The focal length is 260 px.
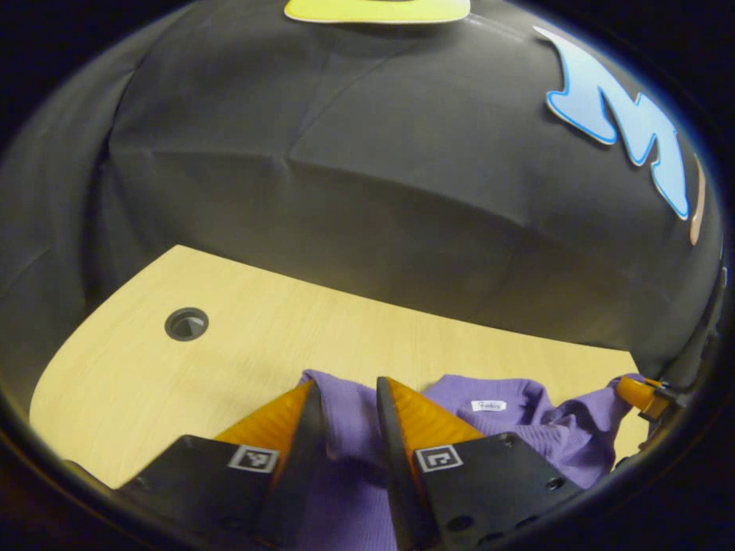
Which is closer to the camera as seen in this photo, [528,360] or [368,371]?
[368,371]

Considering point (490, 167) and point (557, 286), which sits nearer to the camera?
point (490, 167)

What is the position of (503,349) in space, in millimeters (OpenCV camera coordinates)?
(216, 131, 342)

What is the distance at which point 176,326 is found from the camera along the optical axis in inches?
9.37

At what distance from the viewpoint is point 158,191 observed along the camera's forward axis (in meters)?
0.36

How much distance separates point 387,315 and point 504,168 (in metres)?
0.27

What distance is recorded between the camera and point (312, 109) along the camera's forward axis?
10.15 inches

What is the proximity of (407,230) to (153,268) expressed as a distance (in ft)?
1.32

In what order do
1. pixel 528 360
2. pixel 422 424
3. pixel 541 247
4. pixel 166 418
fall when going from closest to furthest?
pixel 422 424 → pixel 166 418 → pixel 541 247 → pixel 528 360

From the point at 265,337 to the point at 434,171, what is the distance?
302 mm

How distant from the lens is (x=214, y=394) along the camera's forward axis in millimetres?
189

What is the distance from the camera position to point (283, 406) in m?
0.10

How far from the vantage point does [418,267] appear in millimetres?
347

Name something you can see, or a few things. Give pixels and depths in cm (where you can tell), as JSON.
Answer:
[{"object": "light wooden table", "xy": [176, 383], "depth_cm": 18.1}, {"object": "white label", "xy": [489, 405], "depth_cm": 23.6}, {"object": "purple garment", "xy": [524, 430]}]

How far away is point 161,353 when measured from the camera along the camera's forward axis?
0.20 metres

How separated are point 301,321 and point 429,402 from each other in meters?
0.23

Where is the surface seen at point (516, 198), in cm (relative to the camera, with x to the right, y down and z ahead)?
(18.8, -11.0, 26.5)

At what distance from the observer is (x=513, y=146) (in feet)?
0.77
